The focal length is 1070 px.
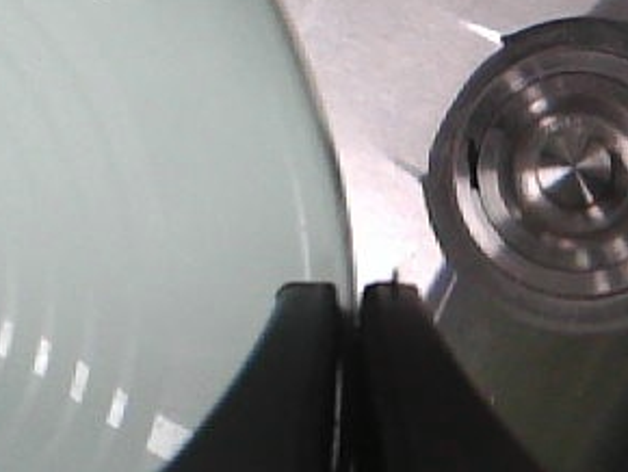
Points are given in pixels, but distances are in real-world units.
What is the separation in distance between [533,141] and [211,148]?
0.349 m

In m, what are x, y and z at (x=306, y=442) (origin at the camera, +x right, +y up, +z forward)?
(-0.001, -0.016, 0.086)

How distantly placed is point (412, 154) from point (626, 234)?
104 millimetres

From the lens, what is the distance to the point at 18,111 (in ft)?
0.538

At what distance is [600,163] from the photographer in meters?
0.466

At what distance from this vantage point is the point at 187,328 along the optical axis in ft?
0.518

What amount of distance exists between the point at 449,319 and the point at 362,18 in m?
0.151

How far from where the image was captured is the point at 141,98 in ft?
0.510

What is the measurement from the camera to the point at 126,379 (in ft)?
0.536

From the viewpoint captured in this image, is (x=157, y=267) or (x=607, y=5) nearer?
(x=157, y=267)

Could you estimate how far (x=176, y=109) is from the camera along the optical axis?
0.504ft

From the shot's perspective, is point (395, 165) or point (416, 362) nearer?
point (416, 362)

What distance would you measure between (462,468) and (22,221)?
0.339ft

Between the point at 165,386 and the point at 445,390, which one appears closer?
the point at 445,390

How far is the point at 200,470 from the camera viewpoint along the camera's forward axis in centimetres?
8.2

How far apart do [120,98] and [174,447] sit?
51mm

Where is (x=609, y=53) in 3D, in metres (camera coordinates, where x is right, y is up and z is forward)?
(0.132, 0.081, 0.468)

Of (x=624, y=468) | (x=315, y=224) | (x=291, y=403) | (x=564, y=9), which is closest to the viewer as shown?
(x=291, y=403)

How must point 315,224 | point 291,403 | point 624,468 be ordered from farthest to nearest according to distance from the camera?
point 624,468 > point 315,224 > point 291,403

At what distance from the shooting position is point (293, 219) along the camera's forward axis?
14.8 cm

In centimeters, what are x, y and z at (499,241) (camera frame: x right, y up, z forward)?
(8.3, -0.3, 48.3)

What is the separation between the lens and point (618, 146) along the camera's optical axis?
46.3 centimetres

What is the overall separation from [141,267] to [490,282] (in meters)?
0.339
